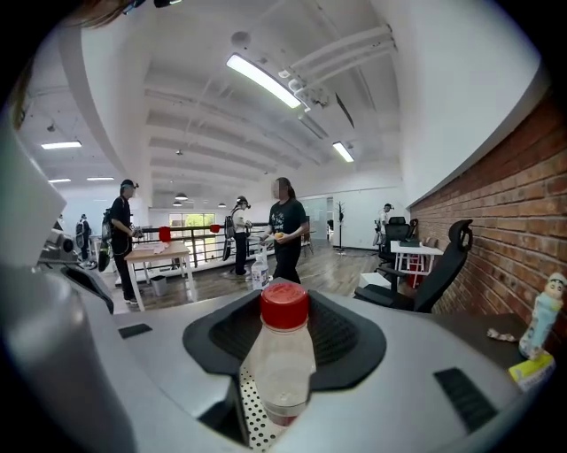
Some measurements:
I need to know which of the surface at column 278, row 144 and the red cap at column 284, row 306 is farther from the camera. It would be the surface at column 278, row 144.
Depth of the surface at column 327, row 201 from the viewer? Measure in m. Roughly 5.112 m.
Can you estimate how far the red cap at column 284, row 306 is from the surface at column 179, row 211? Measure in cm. Close to 756.8 cm.
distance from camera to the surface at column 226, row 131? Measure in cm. That's 315.0 cm.
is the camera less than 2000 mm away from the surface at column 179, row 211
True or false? false
